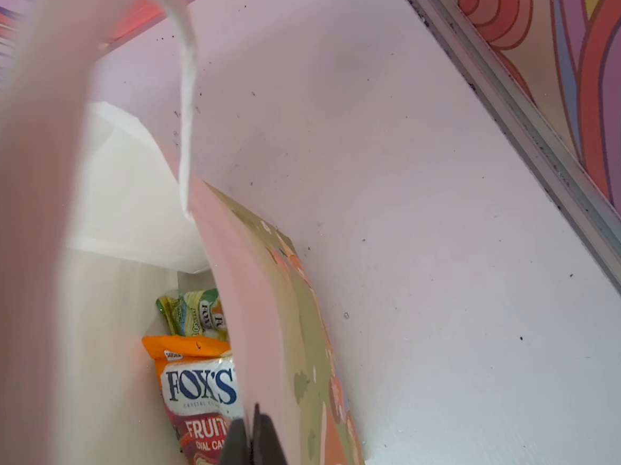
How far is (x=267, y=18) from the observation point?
1.515 ft

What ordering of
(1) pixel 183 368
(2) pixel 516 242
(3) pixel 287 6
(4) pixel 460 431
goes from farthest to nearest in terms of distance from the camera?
(3) pixel 287 6
(2) pixel 516 242
(4) pixel 460 431
(1) pixel 183 368

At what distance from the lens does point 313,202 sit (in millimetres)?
392

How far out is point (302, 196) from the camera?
0.394 m

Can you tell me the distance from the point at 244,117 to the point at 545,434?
1.321 ft

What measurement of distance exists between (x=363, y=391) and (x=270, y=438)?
282 mm

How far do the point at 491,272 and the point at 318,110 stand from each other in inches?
9.21

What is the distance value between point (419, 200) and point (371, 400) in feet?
0.610

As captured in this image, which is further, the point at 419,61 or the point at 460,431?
the point at 419,61

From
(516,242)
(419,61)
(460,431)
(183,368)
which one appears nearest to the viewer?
(183,368)

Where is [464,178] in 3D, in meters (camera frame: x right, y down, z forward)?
(0.146, -0.050, 0.383)

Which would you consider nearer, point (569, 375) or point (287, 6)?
point (569, 375)

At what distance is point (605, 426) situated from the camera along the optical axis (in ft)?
1.062

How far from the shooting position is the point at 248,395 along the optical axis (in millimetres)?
86

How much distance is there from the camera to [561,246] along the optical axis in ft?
1.177

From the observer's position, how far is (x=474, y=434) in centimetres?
32.8

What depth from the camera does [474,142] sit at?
1.283 feet

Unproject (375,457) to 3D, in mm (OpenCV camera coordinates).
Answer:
(53, 185, 328)

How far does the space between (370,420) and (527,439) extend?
0.120 m

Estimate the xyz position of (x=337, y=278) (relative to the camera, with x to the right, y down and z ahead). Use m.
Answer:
(0.023, 0.043, 0.370)

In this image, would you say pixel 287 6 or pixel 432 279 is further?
pixel 287 6

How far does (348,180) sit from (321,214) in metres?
0.045

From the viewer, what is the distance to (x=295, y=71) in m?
0.436
